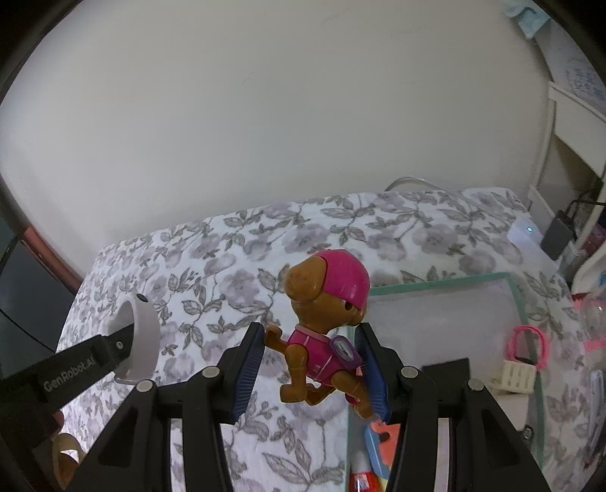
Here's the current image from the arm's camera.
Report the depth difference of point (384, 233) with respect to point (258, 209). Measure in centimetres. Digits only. -11.2
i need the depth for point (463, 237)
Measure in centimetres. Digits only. 30.9
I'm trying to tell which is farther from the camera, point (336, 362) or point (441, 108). point (441, 108)
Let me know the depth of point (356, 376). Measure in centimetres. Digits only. 9.4
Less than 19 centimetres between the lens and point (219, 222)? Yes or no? no
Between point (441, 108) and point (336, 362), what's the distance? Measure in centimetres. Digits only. 43.8
